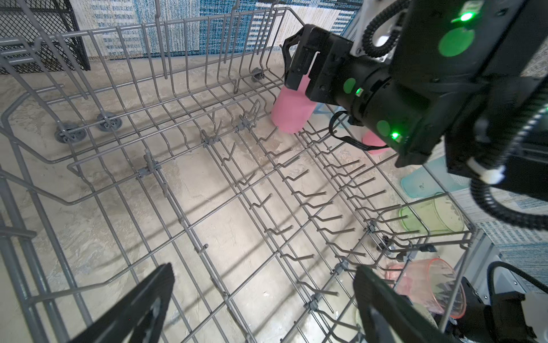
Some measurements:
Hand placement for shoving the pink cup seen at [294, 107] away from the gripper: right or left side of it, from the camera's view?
Left.
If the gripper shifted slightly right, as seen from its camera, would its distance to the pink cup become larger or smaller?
Smaller.
